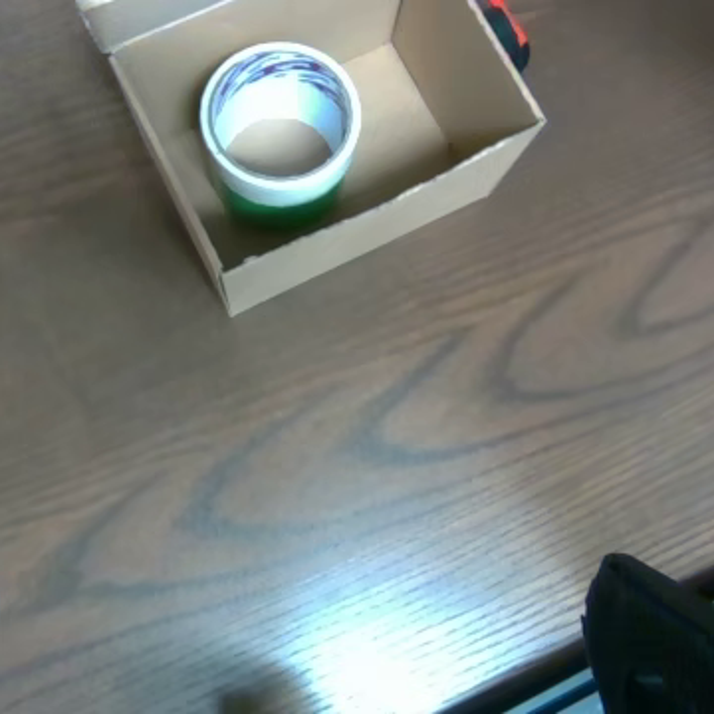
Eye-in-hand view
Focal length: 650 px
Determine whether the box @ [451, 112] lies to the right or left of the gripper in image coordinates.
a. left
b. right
b
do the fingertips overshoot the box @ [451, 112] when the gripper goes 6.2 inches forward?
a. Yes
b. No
b
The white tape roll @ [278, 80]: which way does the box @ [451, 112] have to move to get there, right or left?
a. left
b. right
a
